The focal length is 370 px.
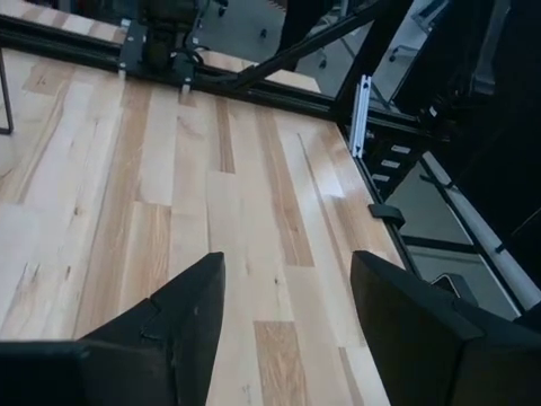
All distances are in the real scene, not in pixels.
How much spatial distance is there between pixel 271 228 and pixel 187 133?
0.695 ft

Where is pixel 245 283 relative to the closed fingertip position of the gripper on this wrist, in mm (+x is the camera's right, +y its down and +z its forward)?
(-35, 70, 298)

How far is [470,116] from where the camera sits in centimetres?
81.5

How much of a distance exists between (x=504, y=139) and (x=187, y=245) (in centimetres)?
270.9

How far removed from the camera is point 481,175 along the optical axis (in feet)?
8.604

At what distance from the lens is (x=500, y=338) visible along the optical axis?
0.196ft

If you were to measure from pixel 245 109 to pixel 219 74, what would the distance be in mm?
88

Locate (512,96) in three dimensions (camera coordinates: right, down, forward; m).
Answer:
(1.617, -0.714, 2.484)

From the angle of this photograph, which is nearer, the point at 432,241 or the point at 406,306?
the point at 406,306

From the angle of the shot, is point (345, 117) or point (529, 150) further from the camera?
point (529, 150)

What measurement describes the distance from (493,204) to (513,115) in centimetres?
60.2

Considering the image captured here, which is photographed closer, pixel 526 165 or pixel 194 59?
pixel 194 59

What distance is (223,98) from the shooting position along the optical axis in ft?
2.267

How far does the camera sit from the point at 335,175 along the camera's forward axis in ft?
2.072

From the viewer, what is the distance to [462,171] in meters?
2.786

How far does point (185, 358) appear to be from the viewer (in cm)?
6.5

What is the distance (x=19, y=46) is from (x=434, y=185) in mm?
2761

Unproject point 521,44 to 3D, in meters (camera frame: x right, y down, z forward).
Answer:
(1.664, -1.053, 2.468)

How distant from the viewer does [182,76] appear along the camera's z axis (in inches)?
25.37

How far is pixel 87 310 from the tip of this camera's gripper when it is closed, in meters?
0.288

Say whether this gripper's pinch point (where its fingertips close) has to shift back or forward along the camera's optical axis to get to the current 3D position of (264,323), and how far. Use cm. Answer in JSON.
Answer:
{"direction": "forward", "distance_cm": 27.1}

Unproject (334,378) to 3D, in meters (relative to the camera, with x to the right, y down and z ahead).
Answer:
(0.063, 0.175, 0.363)

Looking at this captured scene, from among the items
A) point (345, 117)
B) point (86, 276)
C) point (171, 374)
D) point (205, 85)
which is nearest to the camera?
point (171, 374)

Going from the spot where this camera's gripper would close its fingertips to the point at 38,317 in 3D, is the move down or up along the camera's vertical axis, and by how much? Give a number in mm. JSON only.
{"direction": "down", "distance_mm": 79}

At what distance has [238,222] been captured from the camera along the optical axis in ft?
1.545

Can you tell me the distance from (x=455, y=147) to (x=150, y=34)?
282.6cm

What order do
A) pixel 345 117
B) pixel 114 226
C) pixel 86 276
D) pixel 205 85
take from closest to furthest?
pixel 86 276 → pixel 114 226 → pixel 205 85 → pixel 345 117
